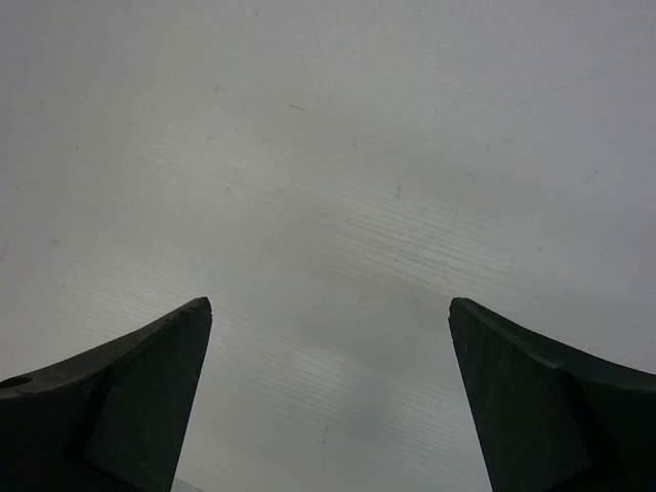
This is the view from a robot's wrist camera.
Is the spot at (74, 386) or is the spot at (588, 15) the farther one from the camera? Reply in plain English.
That would be the spot at (588, 15).
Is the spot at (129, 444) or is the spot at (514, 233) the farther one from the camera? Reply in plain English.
That would be the spot at (514, 233).
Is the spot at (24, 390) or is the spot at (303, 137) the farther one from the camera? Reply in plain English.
That would be the spot at (303, 137).
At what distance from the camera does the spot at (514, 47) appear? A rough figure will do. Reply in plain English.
Depth: 28cm.
